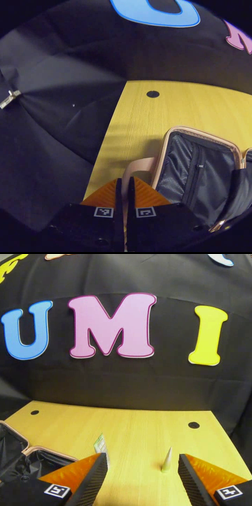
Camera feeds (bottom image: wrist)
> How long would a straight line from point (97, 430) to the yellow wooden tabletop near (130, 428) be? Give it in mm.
136 mm
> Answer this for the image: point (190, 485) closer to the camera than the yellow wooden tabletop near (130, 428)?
Yes
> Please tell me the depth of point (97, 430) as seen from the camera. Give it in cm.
57.4 cm
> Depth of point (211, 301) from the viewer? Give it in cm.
47.3 cm
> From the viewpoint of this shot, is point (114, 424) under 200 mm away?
No
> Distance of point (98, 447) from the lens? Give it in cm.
34.2 cm
